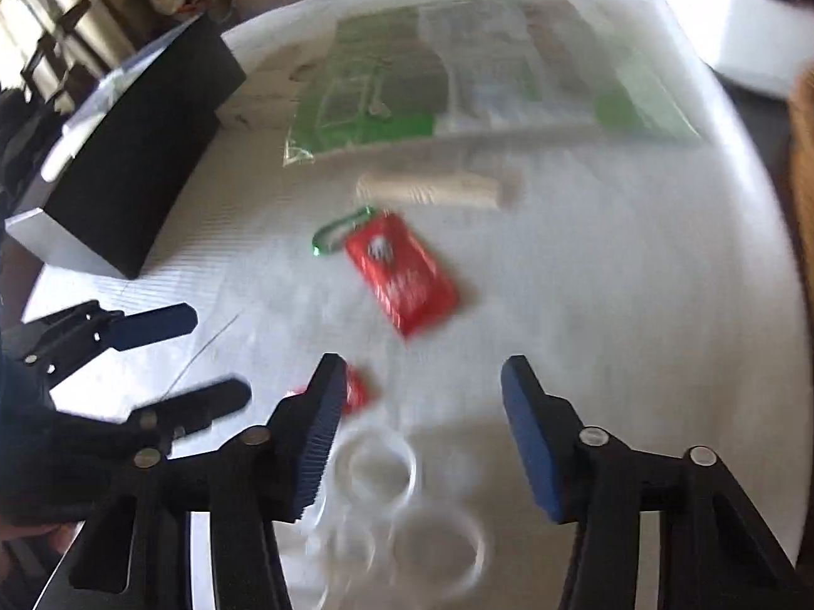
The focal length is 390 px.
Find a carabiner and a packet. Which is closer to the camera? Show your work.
Carabiner: at (339, 233), depth: about 24.0 cm
Packet: at (404, 270), depth: about 20.9 cm
Comparison: 20.9 < 24.0
Answer: packet
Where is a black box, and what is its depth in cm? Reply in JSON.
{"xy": [131, 156], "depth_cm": 26.9}
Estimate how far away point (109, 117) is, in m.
0.24
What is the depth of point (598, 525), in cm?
5.0
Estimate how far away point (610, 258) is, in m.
0.18
